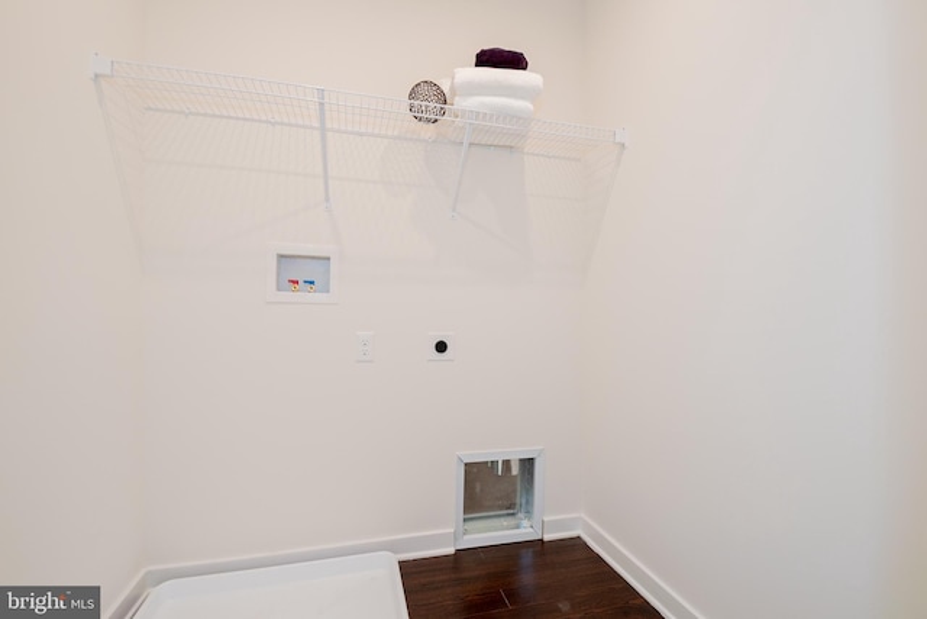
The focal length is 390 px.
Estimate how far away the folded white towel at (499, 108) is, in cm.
152.6
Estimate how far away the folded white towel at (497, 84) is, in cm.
151.2
